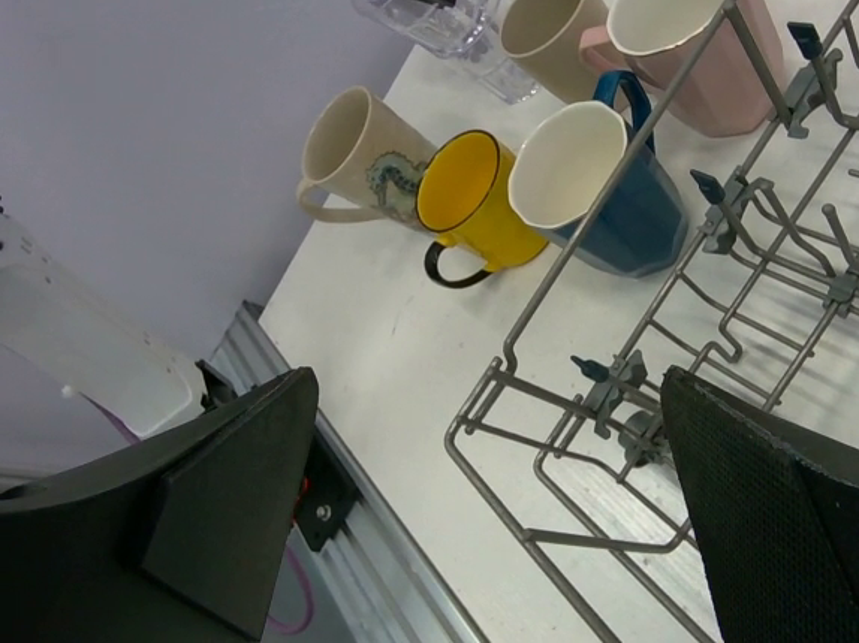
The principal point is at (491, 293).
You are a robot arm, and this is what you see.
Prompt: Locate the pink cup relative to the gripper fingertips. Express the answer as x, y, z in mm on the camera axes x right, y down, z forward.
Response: [110, -195, 223]

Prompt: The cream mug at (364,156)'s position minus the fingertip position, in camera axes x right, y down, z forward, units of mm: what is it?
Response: [-100, -128, 324]

